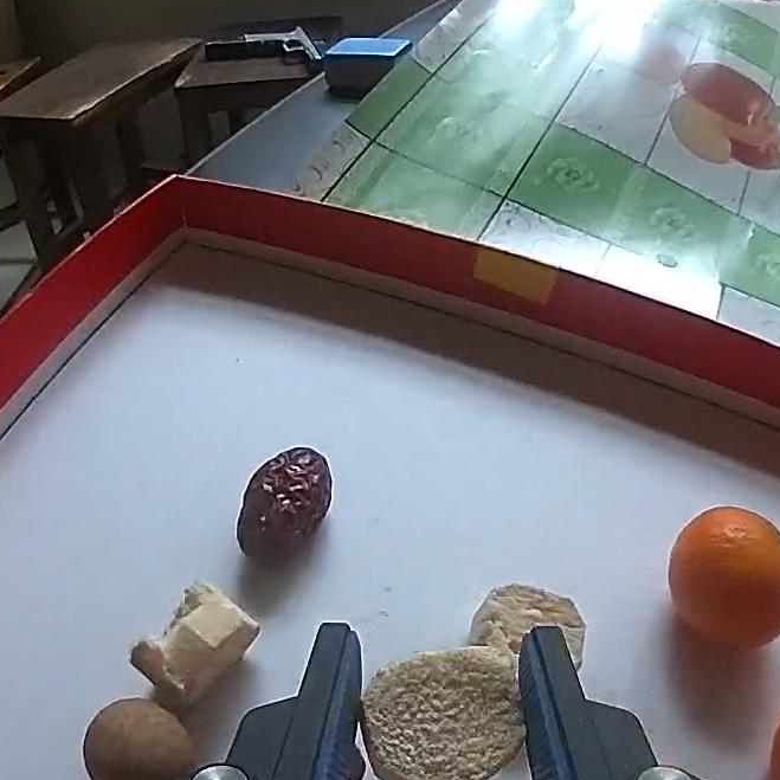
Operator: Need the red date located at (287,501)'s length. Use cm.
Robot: 3.0 cm
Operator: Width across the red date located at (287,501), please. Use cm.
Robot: 1.9 cm
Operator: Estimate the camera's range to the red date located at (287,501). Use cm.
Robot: 16.3 cm
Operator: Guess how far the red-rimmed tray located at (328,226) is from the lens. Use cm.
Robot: 22.7 cm
